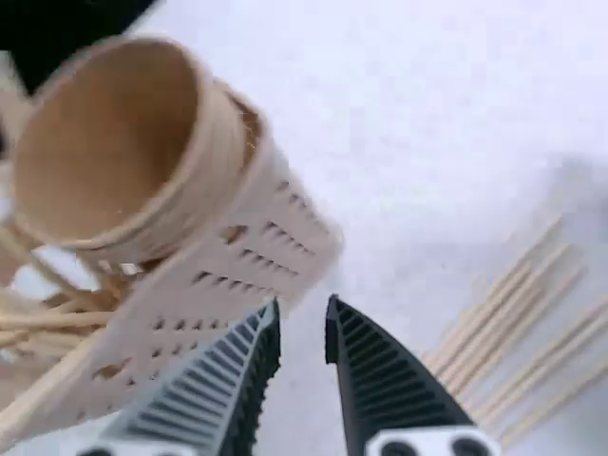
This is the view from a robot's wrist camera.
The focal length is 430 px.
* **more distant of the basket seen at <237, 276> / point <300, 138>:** Point <300, 138>
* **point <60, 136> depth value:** 16.1cm
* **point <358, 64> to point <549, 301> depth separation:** 7.8cm
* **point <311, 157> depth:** 31.1cm
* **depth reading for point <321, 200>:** 30.0cm
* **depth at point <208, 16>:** 38.8cm
